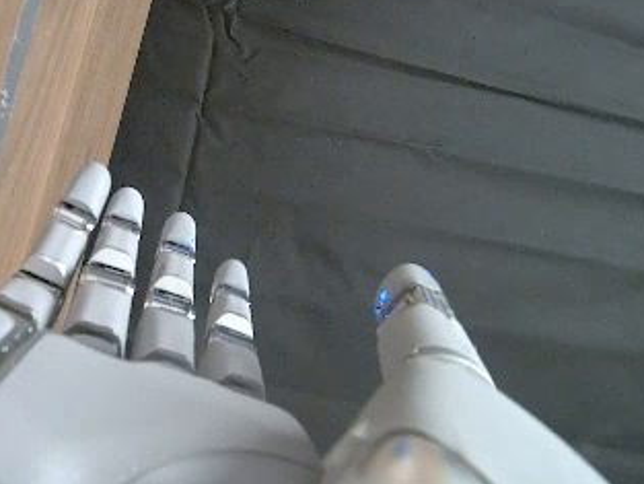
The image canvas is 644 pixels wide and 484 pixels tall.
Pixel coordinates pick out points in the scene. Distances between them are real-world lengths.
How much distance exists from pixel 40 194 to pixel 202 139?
0.27m

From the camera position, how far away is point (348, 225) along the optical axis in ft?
1.87

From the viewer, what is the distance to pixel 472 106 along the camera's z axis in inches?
24.43

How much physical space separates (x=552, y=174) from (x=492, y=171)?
72mm

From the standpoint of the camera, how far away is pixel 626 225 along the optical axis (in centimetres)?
66.1

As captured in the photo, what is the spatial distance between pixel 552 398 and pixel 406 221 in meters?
0.26

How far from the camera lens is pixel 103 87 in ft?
1.22

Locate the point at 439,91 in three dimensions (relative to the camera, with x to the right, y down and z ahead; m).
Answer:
(0.130, -0.166, 0.611)

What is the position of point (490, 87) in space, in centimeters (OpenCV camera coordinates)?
(19.0, -17.0, 62.8)

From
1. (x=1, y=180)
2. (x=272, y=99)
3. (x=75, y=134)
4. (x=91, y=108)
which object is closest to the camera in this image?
(x=1, y=180)

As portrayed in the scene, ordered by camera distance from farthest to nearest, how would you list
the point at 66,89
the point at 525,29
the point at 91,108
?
the point at 525,29 → the point at 91,108 → the point at 66,89

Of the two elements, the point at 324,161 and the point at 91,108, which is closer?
the point at 91,108

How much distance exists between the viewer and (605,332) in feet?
2.12

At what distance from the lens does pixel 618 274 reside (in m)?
0.65

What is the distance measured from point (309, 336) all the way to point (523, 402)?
10.34 inches

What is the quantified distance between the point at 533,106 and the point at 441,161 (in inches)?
5.09

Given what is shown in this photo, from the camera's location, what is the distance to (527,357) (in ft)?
2.03

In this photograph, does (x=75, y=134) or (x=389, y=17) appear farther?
(x=389, y=17)

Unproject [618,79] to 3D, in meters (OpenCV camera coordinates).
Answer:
(0.339, -0.179, 0.671)

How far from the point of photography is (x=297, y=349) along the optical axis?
0.54 metres

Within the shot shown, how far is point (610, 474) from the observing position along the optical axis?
2.089ft

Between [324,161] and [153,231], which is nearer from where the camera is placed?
[153,231]

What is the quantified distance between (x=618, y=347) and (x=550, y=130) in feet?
0.82
